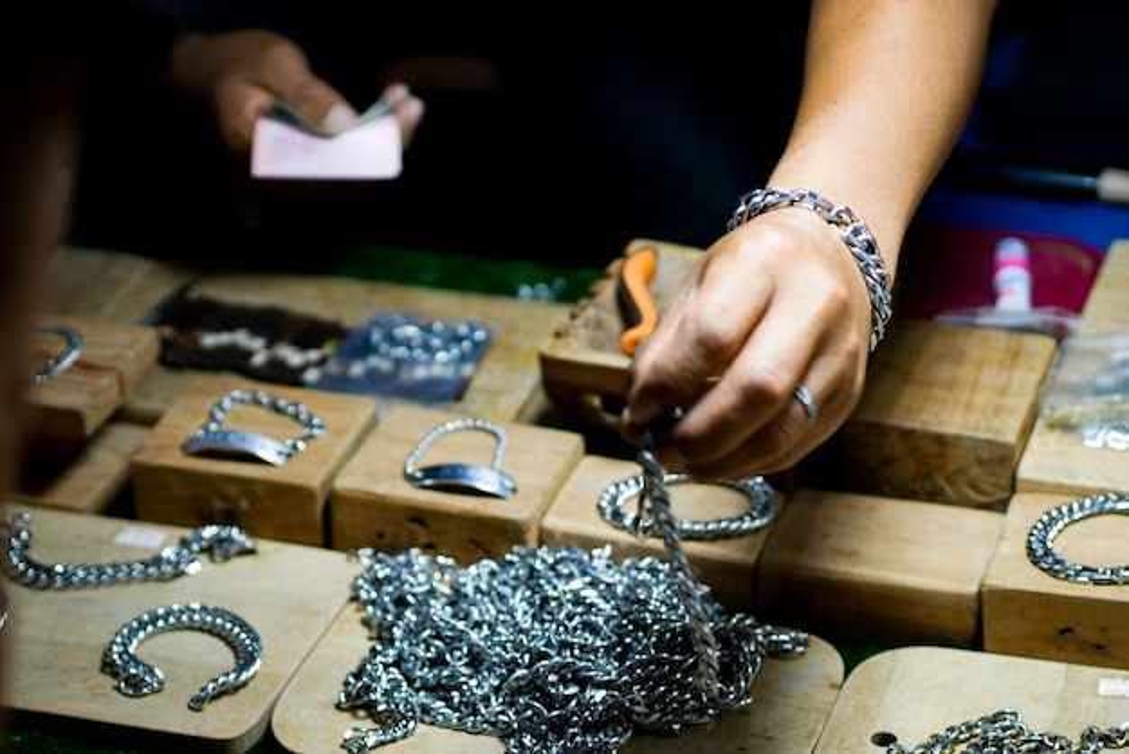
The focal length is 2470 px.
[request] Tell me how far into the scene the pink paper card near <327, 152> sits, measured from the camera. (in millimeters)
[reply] 1255 mm
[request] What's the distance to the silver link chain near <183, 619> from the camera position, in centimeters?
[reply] 98.9 cm
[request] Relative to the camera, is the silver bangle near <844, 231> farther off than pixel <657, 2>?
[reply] No
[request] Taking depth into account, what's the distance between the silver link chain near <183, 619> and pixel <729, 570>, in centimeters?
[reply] 22.0 cm
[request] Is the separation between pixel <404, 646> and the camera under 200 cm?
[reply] Yes
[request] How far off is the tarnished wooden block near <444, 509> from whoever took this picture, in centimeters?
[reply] 101.4 cm
